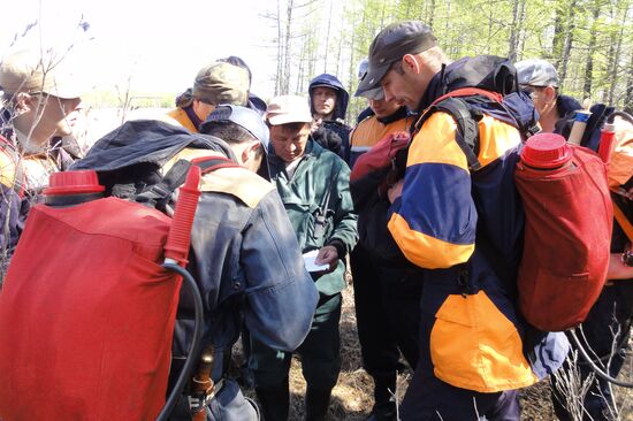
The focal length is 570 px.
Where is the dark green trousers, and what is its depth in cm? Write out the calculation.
Location: (309, 351)
Endpoints: (256, 384), (340, 319)
Apparent size = sqrt((340 - 256)^2 + (384 - 319)^2) = 106 px
Real size: about 43.1 cm
Depth = focal length * real size / apparent size = 570 * 43.1 / 106 = 231.8 cm
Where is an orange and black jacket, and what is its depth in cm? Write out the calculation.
Location: (468, 258)
Endpoints: (436, 76), (494, 391)
Apparent size = sqrt((494 - 436)^2 + (391 - 76)^2) = 320 px
Real size: about 84.2 cm
Depth = focal length * real size / apparent size = 570 * 84.2 / 320 = 150.0 cm
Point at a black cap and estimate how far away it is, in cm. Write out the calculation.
Location: (394, 50)
Endpoints: (356, 90), (422, 23)
Apparent size = sqrt((422 - 356)^2 + (90 - 23)^2) = 94 px
Real size: about 27.9 cm
Depth = focal length * real size / apparent size = 570 * 27.9 / 94 = 169.2 cm
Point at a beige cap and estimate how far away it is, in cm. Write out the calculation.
Location: (222, 84)
Endpoints: (193, 82), (248, 86)
Apparent size = sqrt((248 - 193)^2 + (86 - 82)^2) = 55 px
Real size: about 22.3 cm
Depth = focal length * real size / apparent size = 570 * 22.3 / 55 = 231.1 cm
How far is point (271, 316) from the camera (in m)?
1.35
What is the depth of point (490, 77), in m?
1.60
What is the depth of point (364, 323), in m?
2.49
